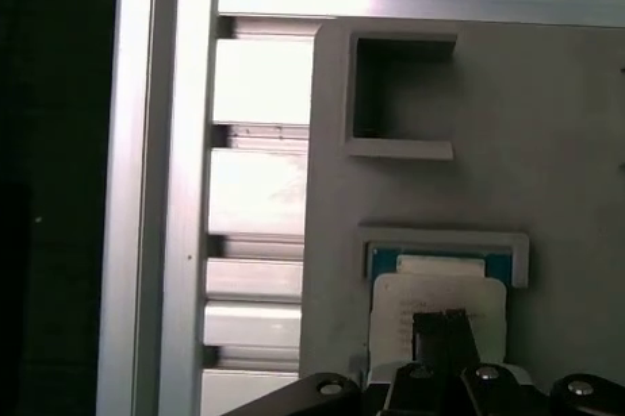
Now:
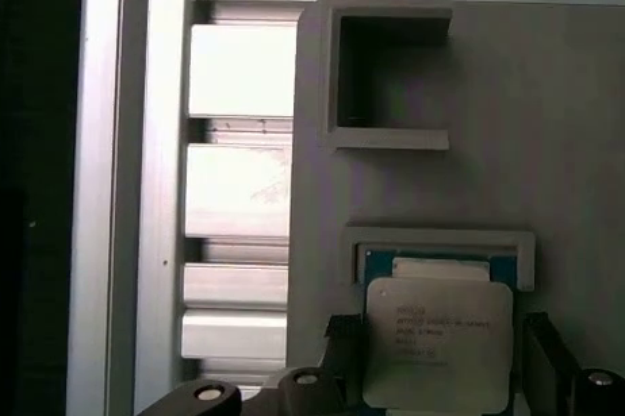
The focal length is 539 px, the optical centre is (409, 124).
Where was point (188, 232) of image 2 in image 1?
[211, 230]
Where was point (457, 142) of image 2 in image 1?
[461, 152]
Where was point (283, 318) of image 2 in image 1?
[298, 309]
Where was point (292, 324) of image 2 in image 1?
[306, 316]
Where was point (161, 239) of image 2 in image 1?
[186, 237]
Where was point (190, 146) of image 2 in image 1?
[213, 151]
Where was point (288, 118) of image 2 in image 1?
[304, 126]
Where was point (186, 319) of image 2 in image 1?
[208, 310]
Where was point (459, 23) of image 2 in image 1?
[463, 43]
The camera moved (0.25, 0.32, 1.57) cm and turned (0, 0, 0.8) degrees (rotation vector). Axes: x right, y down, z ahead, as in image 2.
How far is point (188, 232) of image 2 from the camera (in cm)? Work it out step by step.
In image 1: (211, 230)
Lens distortion: small
Without the rotation = (211, 230) rotated by (0, 0, -0.8) degrees = (212, 233)
Disparity in x = 212 − 188 = 24 px
Pixels from centre = 212 − 409 = -197 px
Depth = (focal length × move right − pixels from centre × move ahead) / disparity = (539 × 0.25 − (-197) × 1.57) / 24 = (134.75 − (-309.29)) / 24 = 444.04 / 24 = 18.5 cm
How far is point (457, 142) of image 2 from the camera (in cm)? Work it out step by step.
In image 1: (461, 152)
Lens distortion: small
Without the rotation = (461, 152) rotated by (0, 0, -0.8) degrees = (461, 151)
Disparity in y = 151 − 142 = 9 px, too small to triangulate
Estimated depth ≈ 17.2 cm
